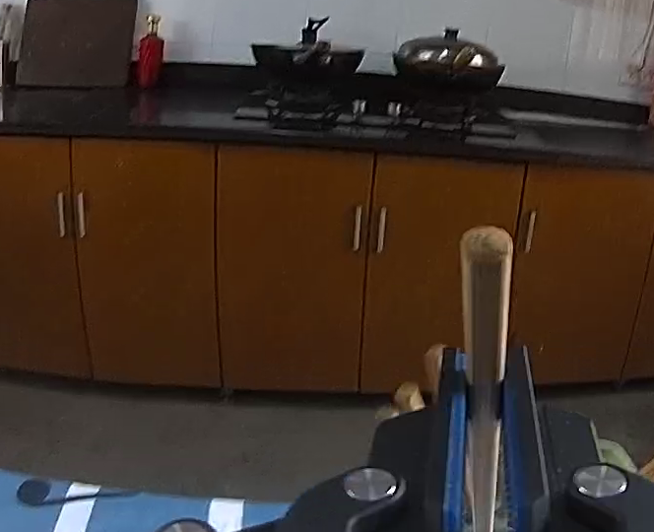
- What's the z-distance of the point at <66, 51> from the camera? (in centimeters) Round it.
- Roughly 176 cm.
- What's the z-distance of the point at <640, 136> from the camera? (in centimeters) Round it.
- Roughly 171 cm.
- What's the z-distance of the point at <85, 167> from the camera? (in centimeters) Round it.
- Roughly 140 cm.
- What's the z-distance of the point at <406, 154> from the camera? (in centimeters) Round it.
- Roughly 141 cm.
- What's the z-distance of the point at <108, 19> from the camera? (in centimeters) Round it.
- Roughly 175 cm.
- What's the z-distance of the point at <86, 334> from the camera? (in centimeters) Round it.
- Roughly 157 cm.
